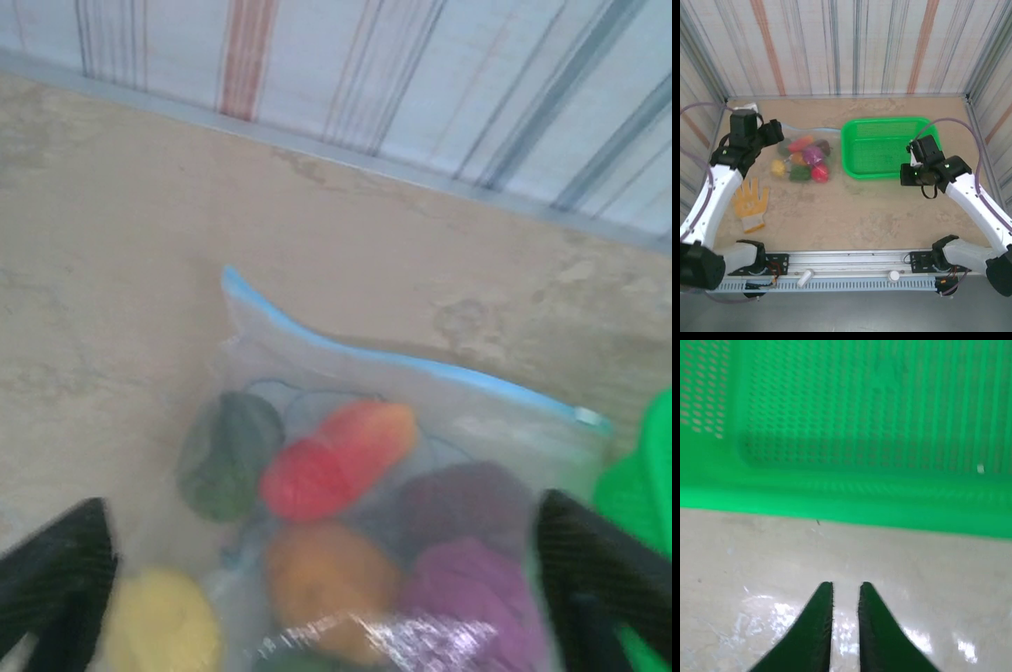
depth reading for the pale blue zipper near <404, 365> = 41.8cm
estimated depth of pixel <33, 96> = 43.8cm
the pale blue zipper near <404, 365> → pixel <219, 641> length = 22.4cm
